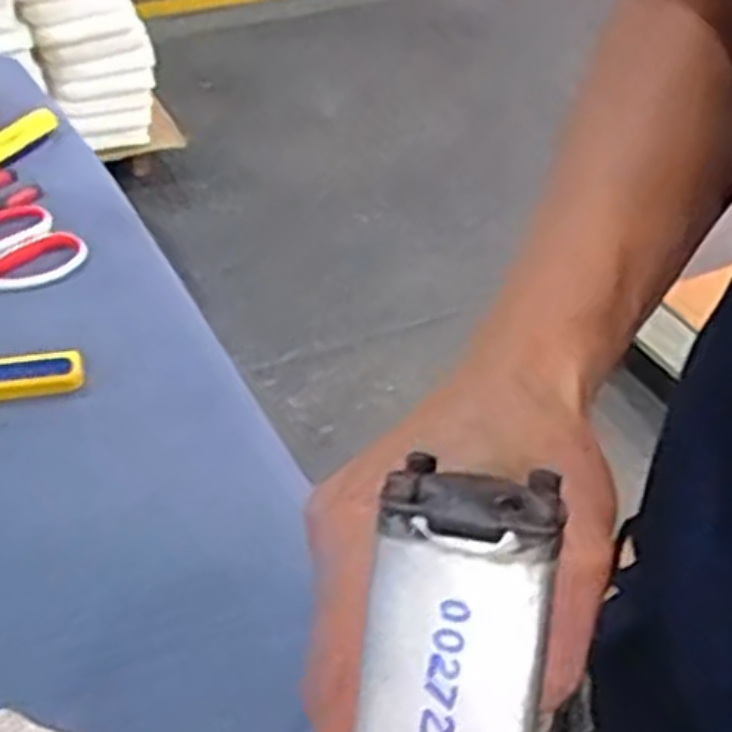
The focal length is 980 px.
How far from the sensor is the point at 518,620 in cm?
22.3

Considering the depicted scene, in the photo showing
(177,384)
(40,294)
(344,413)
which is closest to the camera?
(177,384)

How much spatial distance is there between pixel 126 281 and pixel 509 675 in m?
0.615

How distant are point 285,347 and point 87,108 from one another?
0.701 metres

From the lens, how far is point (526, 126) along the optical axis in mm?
2389

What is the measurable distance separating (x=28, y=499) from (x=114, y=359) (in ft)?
0.440

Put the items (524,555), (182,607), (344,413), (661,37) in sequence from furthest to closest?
(344,413)
(182,607)
(661,37)
(524,555)

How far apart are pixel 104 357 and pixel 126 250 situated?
14.4 centimetres

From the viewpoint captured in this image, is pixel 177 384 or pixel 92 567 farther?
pixel 177 384

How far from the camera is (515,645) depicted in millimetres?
224

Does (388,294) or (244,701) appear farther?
(388,294)

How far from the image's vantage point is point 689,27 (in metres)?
0.349

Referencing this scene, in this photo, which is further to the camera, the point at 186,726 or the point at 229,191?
the point at 229,191

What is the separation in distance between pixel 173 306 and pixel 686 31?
0.471 m

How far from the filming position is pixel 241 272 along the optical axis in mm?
2004

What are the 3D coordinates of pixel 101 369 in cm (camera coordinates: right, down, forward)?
(-18.7, 0.3, 67.8)

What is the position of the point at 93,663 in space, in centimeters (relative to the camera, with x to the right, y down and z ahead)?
(-15.0, 16.5, 52.2)

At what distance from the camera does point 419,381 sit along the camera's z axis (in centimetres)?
182.2

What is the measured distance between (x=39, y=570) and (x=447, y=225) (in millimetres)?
1703

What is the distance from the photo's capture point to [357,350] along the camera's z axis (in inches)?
74.27

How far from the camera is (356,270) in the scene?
6.760 feet

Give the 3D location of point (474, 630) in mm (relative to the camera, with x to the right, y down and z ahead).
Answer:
(24, 60, 223)

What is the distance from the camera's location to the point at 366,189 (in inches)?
89.13
